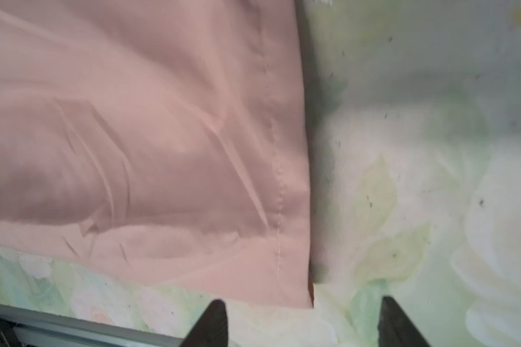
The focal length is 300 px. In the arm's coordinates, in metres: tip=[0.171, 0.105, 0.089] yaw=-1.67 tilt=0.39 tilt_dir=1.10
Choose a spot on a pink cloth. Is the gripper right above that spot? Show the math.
Pink cloth: at (83, 126)
Spot straight below the gripper: (347, 188)
Gap right in the picture ≈ -0.183 m
Gap up in the picture ≈ 0.019 m
Picture right, in the arm's axes = (cos(yaw), sin(yaw)) = (cos(-1.67), sin(-1.67)) = (-0.099, -0.995)
Picture up, in the arm's axes = (-sin(yaw), cos(yaw)) = (0.995, -0.099)
Move = gap right × picture right + gap up × picture up = -0.183 × (-0.099, -0.995) + 0.019 × (0.995, -0.099) = (0.037, 0.180) m
Goal = tip + move = (0.171, 0.105) + (0.037, 0.180) = (0.208, 0.285) m
Length of the move = √(0.037² + 0.180²) = 0.184 m
Lined up (within 0.02 m)? 0.184 ≥ 0.02, so no
